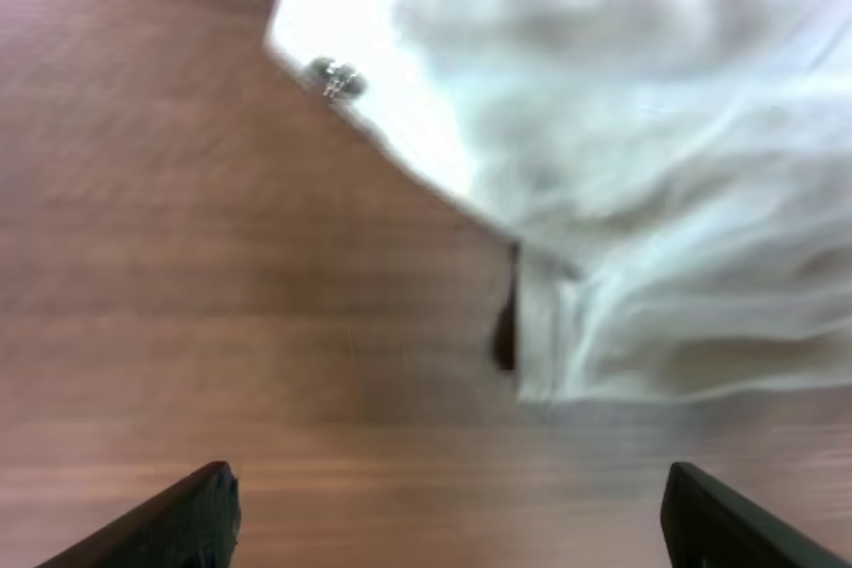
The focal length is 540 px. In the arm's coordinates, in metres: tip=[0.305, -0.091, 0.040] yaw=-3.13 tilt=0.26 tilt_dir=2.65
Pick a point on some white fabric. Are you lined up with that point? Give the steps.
White fabric: pixel (715, 149)
Where the gripper would land: (403, 313)
Error right in the picture ≈ 0.080 m
Error up in the picture ≈ 0.039 m
Picture right, in the arm's axes = (cos(yaw), sin(yaw)) = (cos(-3.13), sin(-3.13)) = (-1.000, -0.012)
Picture up, in the arm's axes = (-sin(yaw), cos(yaw)) = (0.012, -1.000)
Move = error right × picture right + error up × picture up = 0.080 × (-1.000, -0.012) + 0.039 × (0.012, -1.000) = (-0.080, -0.040) m
Goal = tip + move = (0.305, -0.091) + (-0.080, -0.040) = (0.225, -0.131) m
Distance to move = √((-0.080)² + (-0.040)²) = 0.089 m
Lined up (within 0.02 m)? 0.089 ≥ 0.02, so no
